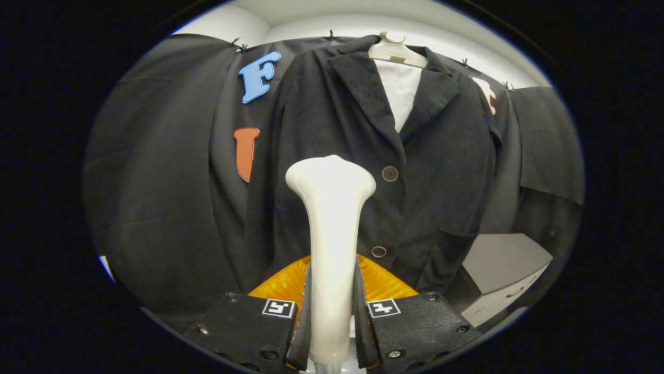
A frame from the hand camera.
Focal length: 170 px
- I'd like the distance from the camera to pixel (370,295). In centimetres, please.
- 7.6 cm from the camera.
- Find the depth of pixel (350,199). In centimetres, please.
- Somewhere near 13.5 cm.
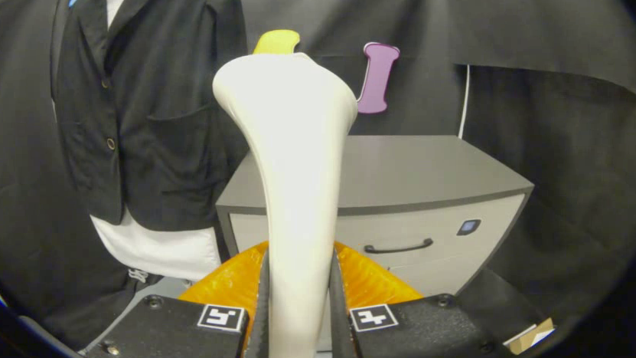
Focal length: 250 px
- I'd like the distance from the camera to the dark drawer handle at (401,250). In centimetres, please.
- 35.3 cm from the camera.
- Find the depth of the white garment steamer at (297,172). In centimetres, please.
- Somewhere near 12.7 cm.
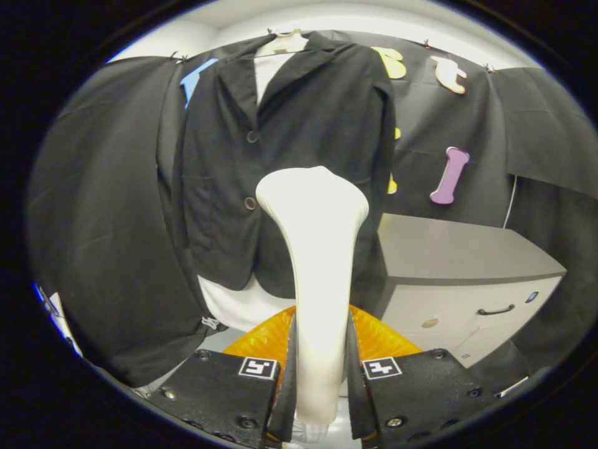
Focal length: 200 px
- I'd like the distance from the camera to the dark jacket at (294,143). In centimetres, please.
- 29.4 cm from the camera.
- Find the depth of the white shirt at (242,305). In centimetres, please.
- Somewhere near 38.6 cm.
